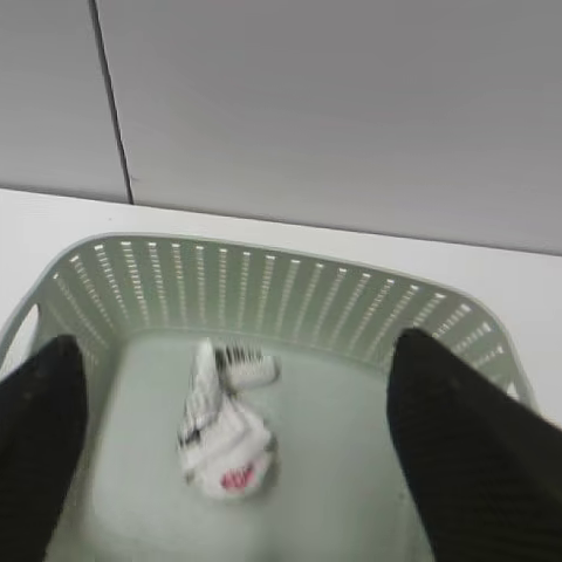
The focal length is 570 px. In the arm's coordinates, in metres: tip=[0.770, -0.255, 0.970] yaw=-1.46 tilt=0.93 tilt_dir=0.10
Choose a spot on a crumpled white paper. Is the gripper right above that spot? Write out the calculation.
Crumpled white paper: at (221, 429)
Going straight down, the gripper lands at: (232, 485)
Offset right in the picture ~ -0.005 m
Offset up in the picture ~ 0.025 m
Picture right, in the arm's axes = (cos(yaw), sin(yaw)) = (cos(-1.46), sin(-1.46)) = (0.111, -0.994)
Picture up, in the arm's axes = (-sin(yaw), cos(yaw)) = (0.994, 0.111)
Move = offset right * picture right + offset up * picture up = -0.005 * (0.111, -0.994) + 0.025 * (0.994, 0.111) = (0.024, 0.008) m
Goal = tip + move = (0.770, -0.255) + (0.024, 0.008) = (0.794, -0.247) m
Distance to move = sqrt(0.024**2 + 0.008**2) = 0.025 m
Lined up (within 0.02 m)? 0.025 >= 0.02, so no
